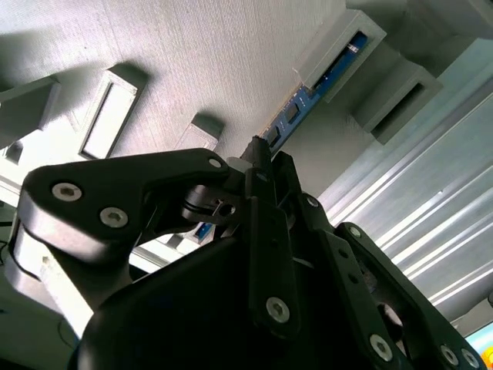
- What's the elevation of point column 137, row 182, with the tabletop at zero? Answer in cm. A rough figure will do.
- 9 cm.
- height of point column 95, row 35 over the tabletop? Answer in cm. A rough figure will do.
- 0 cm.
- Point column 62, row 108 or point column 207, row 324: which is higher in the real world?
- Point column 207, row 324.
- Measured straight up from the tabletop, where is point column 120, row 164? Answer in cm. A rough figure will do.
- 8 cm.
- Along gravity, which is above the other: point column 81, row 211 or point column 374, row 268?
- Point column 81, row 211.
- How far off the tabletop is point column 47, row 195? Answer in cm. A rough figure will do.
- 10 cm.
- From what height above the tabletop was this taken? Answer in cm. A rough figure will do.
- 16 cm.
